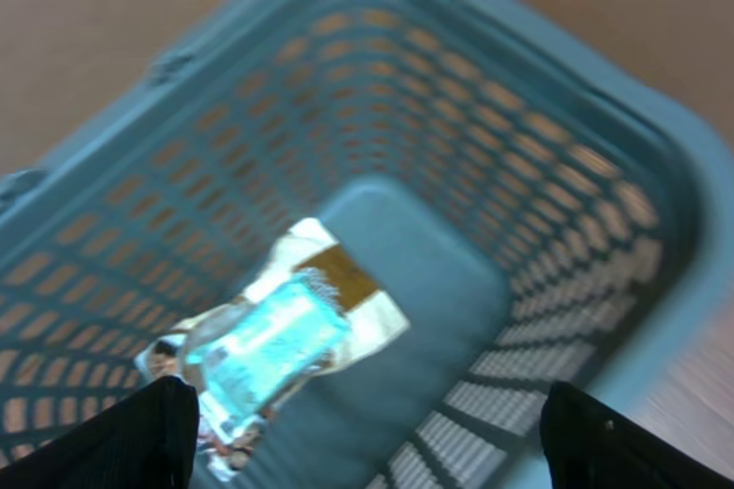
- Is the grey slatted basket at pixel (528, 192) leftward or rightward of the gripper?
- Right.
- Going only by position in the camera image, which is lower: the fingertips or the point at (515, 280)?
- The fingertips.
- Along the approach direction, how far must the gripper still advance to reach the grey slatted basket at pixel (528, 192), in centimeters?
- 24.3 centimeters.
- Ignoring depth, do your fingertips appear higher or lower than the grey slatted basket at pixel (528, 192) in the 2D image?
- Lower.
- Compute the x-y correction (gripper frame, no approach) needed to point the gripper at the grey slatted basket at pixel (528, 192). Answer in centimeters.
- Right: 12.2 centimeters, down: 3.7 centimeters.
